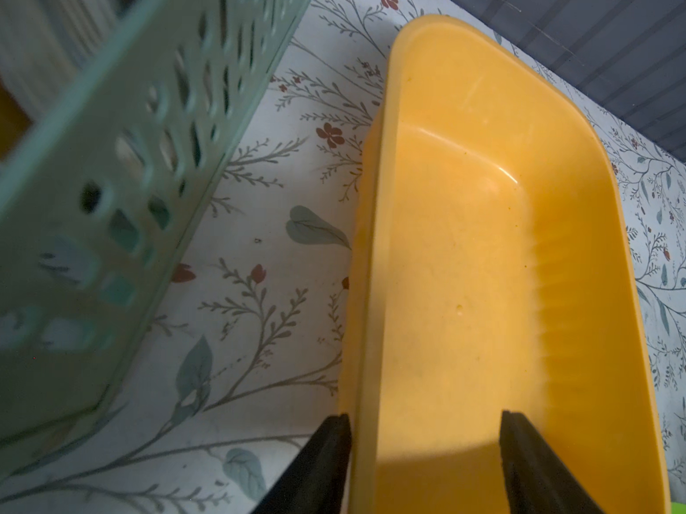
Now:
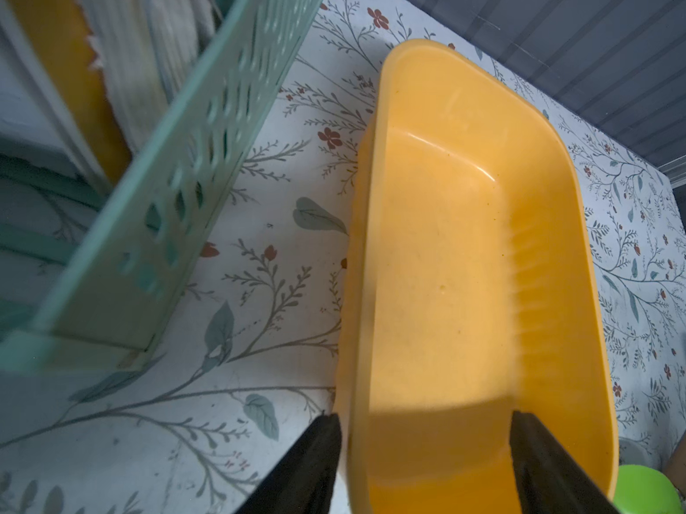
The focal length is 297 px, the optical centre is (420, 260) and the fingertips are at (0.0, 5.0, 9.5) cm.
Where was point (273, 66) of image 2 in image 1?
[261, 50]
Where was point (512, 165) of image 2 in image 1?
[538, 164]
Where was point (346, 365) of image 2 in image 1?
[348, 401]
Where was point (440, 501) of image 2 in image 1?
out of view
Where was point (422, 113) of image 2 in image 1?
[437, 104]
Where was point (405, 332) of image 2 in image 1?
[417, 362]
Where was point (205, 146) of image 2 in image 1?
[159, 150]
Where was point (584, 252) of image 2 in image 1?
[626, 268]
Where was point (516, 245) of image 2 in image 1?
[541, 255]
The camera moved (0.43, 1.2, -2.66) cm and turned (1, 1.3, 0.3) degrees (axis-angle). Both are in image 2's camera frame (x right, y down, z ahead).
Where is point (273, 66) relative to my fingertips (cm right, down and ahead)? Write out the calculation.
In image 1: (261, 50)
Lens distortion: small
Corrected for the turn = (261, 50) rotated by (-1, -1.3, -0.3) degrees = (253, 56)
Parallax in x = 253 - 273 = -20 px
Pixels from centre = 253 - 420 = -167 px
Depth = (focal length * move right - pixels from centre * move ahead) / parallax = (297 * 0.43 - (-167) * (-2.66)) / (-20) = (127.71 - 444.22) / (-20) = -316.51 / (-20) = 15.8 cm
Right of the camera: about -7.8 cm
Down from the camera: about -9.7 cm
From the fingertips = (right, down, depth) - fingertips = (-7.8, -9.7, 15.8) - (0.0, 5.0, 9.5) = (-7.8, -14.7, 6.3) cm
Between the fingers? no
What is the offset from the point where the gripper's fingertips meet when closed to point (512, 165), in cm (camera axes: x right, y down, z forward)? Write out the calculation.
In image 1: (538, 164)
Lens distortion: small
Corrected for the turn = (538, 164) rotated by (-1, -1.3, -0.3) degrees = (529, 170)
Parallax in x = 529 - 512 = 17 px
Pixels from centre = 529 - 420 = 109 px
Depth = (focal length * move right - pixels from centre * move ahead) / parallax = (297 * 0.43 - 109 * (-2.66)) / 17 = (127.71 - (-289.94)) / 17 = 417.65 / 17 = 24.6 cm
Right of the camera: about 7.6 cm
Down from the camera: about -7.4 cm
From the fingertips = (right, down, depth) - fingertips = (7.6, -7.4, 24.6) - (0.0, 5.0, 9.5) = (7.6, -12.4, 15.1) cm
Between the fingers? no
